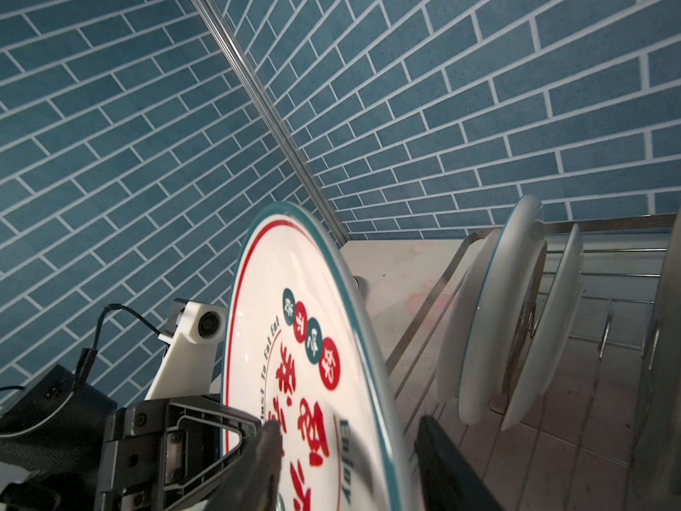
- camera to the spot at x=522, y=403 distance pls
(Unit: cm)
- roughly 20.6 cm
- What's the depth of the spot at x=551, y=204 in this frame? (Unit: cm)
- roughly 47.3 cm
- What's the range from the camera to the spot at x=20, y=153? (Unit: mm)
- roughly 556 mm
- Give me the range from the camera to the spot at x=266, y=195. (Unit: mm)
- roughly 840 mm
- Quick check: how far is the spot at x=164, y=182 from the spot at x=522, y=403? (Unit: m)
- roughly 0.780 m
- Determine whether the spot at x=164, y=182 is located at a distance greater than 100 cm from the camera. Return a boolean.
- false
